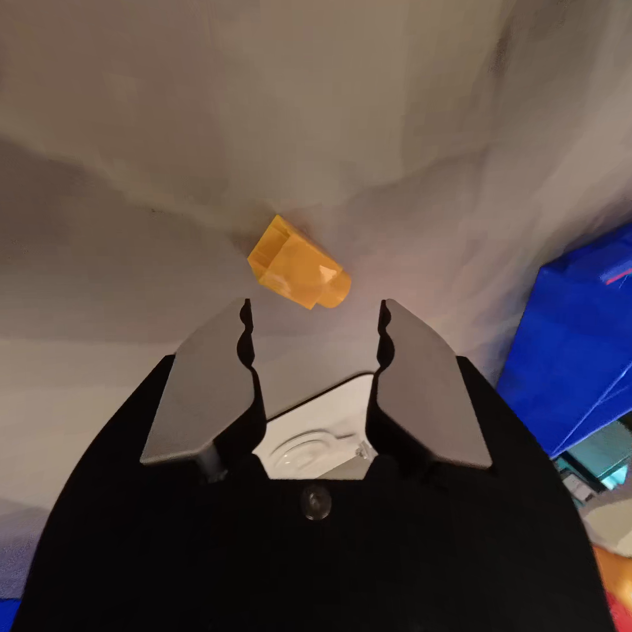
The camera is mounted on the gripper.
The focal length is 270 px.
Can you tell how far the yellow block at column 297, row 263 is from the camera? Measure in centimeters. about 13.8 cm
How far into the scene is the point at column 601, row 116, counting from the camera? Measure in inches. about 7.5 in
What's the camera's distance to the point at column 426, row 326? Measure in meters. about 0.106 m
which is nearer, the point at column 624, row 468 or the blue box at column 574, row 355 the blue box at column 574, row 355
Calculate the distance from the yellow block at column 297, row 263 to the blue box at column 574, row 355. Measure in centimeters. about 31.0 cm
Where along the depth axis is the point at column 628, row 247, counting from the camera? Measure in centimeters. about 24.3 cm
